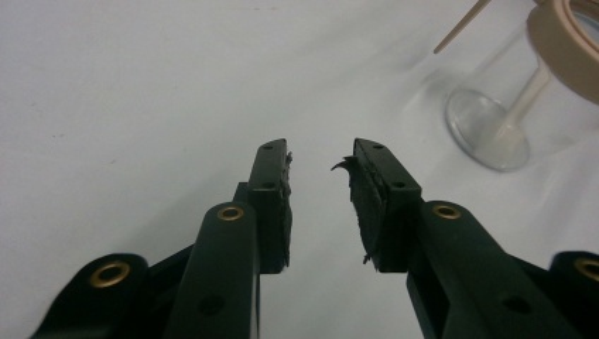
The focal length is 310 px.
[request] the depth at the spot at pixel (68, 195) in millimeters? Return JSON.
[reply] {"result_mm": 150}
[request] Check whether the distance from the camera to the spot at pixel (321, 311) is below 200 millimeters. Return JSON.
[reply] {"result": true}
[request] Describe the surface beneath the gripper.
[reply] It is a plain, smooth white or light grey surface.
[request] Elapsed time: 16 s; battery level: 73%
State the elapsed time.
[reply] The elapsed time is 16 s.
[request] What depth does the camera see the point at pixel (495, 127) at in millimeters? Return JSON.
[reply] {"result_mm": 212}
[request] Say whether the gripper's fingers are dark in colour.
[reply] Yes, they are black.
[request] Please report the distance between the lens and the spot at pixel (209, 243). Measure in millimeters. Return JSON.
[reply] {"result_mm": 65}
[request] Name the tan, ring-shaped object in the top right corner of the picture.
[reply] A roll of tape
